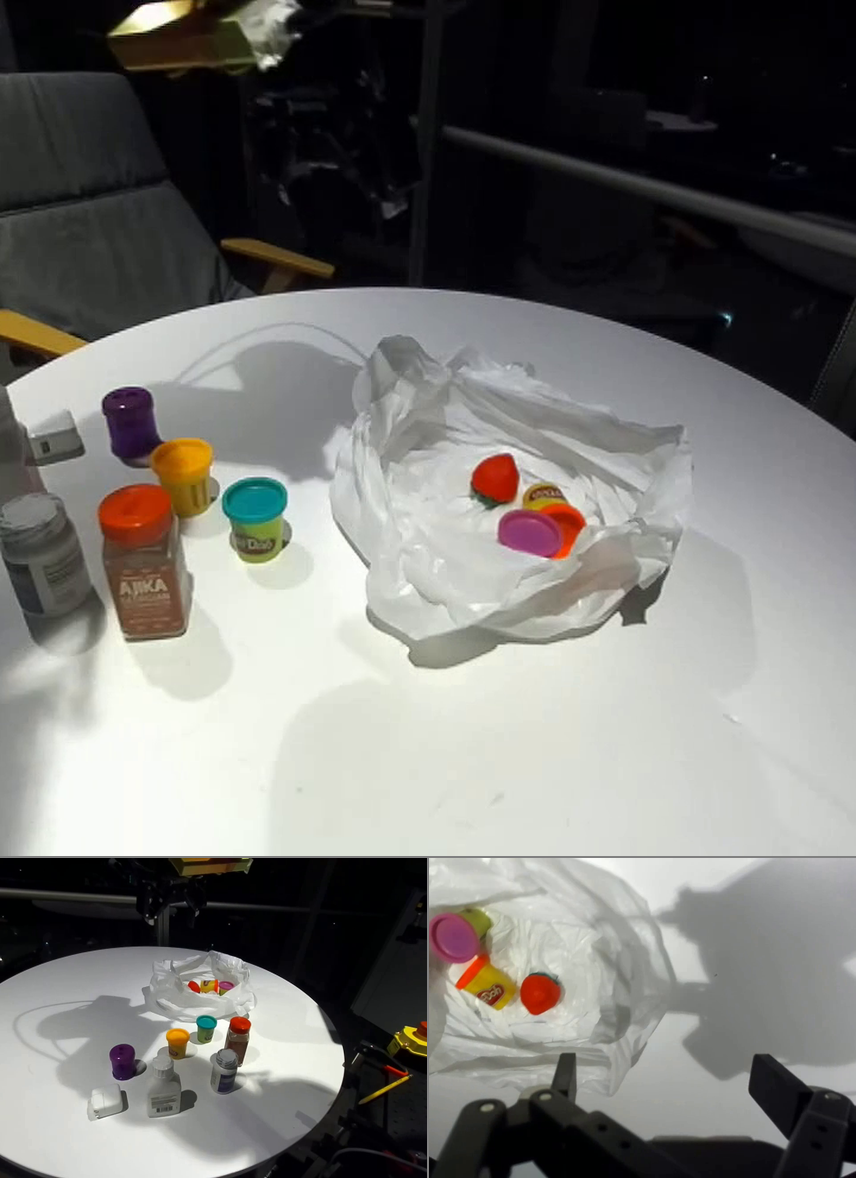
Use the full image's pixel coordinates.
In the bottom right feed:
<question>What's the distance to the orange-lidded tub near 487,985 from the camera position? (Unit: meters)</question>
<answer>0.371 m</answer>
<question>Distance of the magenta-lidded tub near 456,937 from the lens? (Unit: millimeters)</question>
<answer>331 mm</answer>
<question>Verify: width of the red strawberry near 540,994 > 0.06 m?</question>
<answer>No</answer>
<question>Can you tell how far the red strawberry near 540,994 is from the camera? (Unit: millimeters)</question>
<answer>371 mm</answer>
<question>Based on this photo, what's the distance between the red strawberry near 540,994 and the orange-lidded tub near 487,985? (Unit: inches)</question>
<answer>2.4 in</answer>
